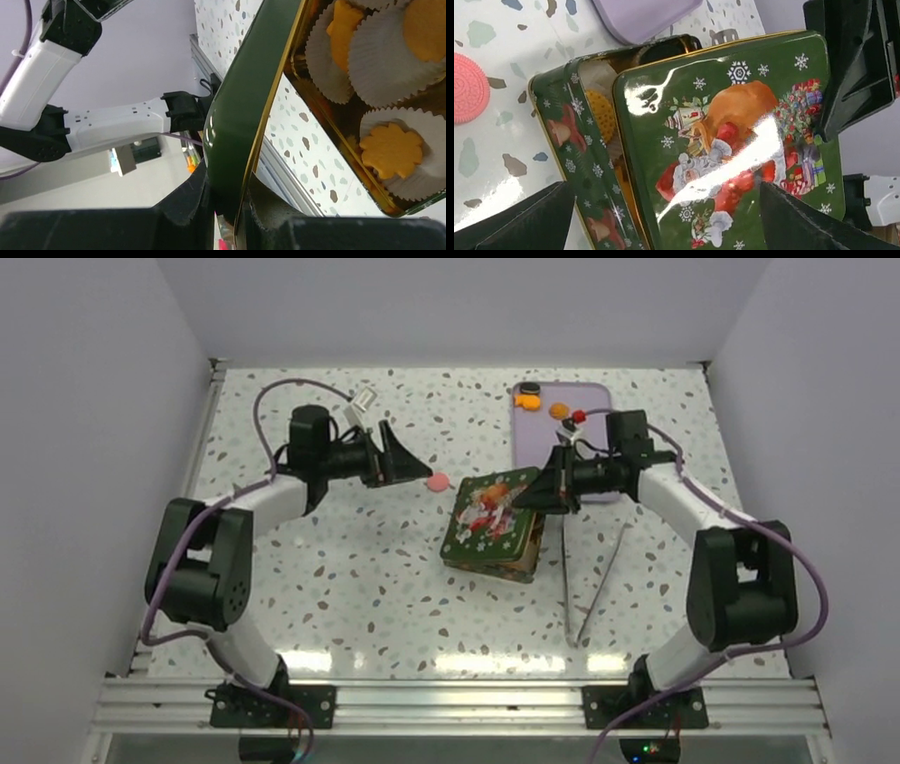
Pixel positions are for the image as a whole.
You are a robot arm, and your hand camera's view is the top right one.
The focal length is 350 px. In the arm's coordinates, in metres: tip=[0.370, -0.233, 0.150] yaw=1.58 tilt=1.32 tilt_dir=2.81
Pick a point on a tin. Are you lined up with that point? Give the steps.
Tin: at (575, 172)
Spot straight below the gripper: (497, 206)
Error right in the picture ≈ 0.046 m
Error up in the picture ≈ 0.028 m
Picture right, in the arm's axes = (cos(yaw), sin(yaw)) = (cos(1.58), sin(1.58)) = (-0.009, 1.000)
Picture up, in the arm's axes = (-sin(yaw), cos(yaw)) = (-1.000, -0.009)
Move = error right * picture right + error up * picture up = 0.046 * (-0.009, 1.000) + 0.028 * (-1.000, -0.009) = (-0.028, 0.046) m
Target = tip + move = (0.370, -0.233) + (-0.028, 0.046) = (0.342, -0.187) m
Length of the move = sqrt((-0.028)^2 + 0.046^2) = 0.054 m
Lined up (within 0.02 m)? 0.054 >= 0.02, so no
